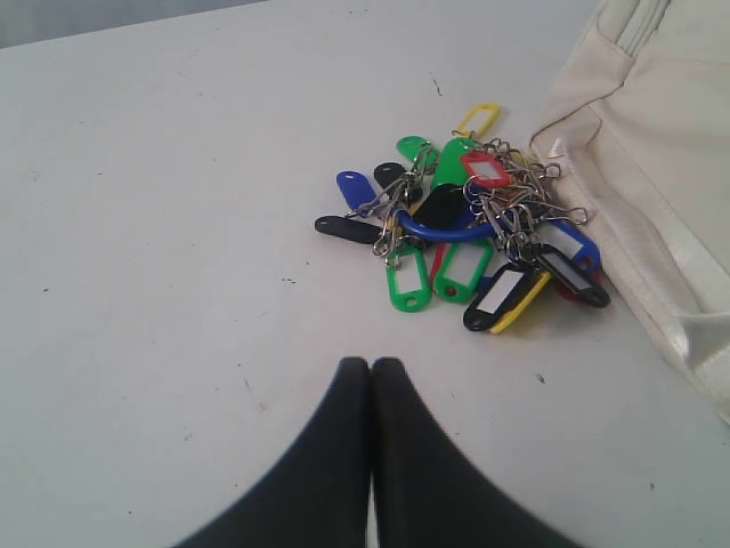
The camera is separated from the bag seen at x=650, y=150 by 30 cm.
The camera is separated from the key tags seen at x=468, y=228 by 31 cm.
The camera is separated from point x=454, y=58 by 50 cm.
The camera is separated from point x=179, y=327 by 31 cm.
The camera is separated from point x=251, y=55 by 56 cm.
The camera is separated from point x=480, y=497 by 7 cm.
